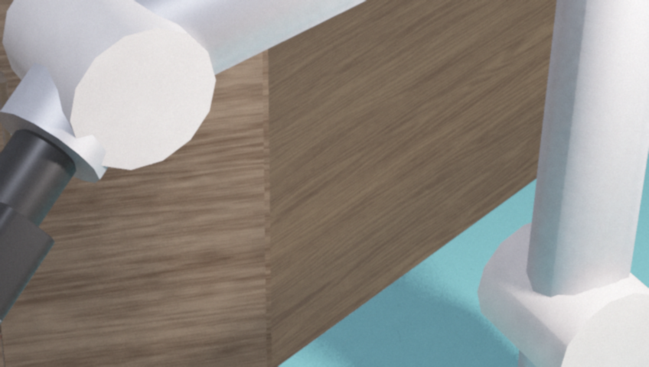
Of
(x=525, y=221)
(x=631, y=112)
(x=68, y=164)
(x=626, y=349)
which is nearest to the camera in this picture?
(x=68, y=164)

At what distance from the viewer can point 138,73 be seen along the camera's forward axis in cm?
127.7

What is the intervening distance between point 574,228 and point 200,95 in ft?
1.030

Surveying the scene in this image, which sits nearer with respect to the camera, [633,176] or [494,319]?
[633,176]

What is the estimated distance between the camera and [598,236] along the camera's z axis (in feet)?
4.805

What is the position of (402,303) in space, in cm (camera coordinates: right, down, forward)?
(6.9, 10.6, 179.9)

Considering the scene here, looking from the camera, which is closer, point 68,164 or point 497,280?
point 68,164

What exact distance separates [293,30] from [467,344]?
0.518 meters

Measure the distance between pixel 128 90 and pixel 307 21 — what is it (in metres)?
0.125

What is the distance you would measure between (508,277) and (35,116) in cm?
42.8

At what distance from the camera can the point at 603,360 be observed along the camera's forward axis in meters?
1.509

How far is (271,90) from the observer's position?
11.001 ft

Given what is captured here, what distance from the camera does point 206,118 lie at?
93.57 inches

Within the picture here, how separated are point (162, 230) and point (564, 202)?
1063mm

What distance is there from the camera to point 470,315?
70.34 inches

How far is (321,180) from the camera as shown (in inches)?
123.64

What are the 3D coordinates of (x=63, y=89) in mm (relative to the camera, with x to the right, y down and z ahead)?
(-163, -59, 1273)

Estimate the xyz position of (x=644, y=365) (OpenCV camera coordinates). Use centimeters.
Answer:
(24.1, 13.7, 153.7)

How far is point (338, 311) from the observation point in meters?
2.872

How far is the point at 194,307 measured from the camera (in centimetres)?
252.9

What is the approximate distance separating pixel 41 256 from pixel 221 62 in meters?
0.172

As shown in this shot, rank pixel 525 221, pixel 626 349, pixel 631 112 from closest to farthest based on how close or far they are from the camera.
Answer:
pixel 631 112, pixel 626 349, pixel 525 221
